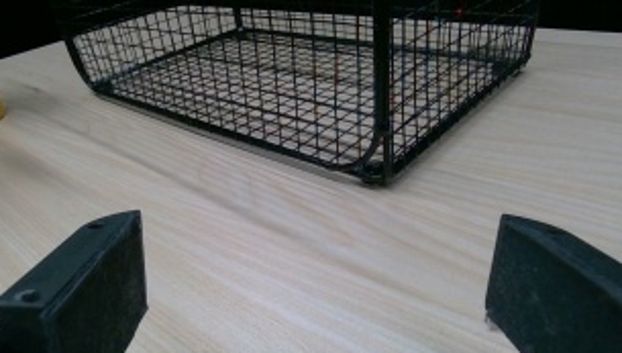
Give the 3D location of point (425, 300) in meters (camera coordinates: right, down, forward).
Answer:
(0.043, 0.047, 0.170)

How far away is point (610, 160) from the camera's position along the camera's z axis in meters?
0.244

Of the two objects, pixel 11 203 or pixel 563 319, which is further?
pixel 11 203

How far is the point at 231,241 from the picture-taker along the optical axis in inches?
8.20

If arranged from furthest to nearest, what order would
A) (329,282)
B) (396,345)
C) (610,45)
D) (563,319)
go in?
(610,45) > (329,282) > (396,345) > (563,319)

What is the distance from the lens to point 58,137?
1.075ft

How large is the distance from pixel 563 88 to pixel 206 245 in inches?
10.65

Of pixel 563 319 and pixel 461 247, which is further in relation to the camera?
pixel 461 247

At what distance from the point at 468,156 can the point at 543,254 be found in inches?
7.40

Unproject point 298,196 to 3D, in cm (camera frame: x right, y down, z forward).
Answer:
(-0.7, 1.1, 23.5)

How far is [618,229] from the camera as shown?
0.197 metres

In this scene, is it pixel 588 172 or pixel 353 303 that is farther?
pixel 588 172

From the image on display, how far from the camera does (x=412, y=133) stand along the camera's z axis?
28.4 centimetres

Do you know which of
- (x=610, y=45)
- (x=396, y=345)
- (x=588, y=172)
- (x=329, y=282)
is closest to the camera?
(x=396, y=345)

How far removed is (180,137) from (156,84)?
0.118 metres

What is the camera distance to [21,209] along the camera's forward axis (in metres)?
0.246

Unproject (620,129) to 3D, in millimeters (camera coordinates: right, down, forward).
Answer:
(176, -26, 270)

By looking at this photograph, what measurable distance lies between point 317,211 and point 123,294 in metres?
0.153

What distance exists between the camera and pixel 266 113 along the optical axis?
0.327 m

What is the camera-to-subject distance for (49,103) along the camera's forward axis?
15.52 inches

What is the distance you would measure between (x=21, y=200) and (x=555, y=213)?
290mm

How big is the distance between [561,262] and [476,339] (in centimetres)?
9.2

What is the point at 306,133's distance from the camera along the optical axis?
0.291 metres
